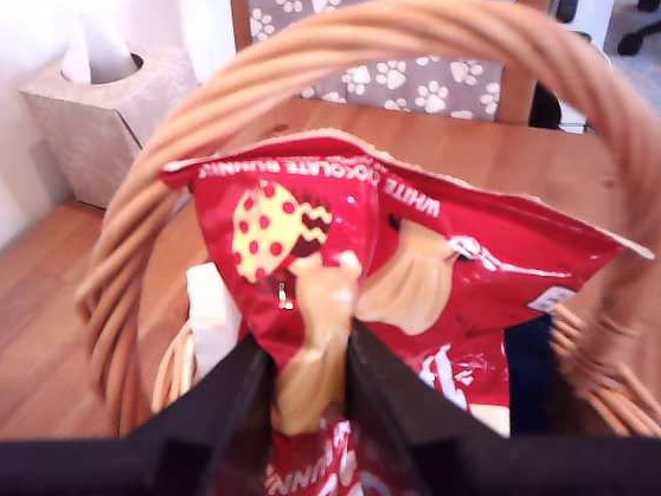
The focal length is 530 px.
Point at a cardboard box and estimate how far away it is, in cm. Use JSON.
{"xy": [96, 128], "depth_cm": 42.4}
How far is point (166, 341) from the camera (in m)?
0.383
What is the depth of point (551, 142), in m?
0.482
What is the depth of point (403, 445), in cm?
7.7
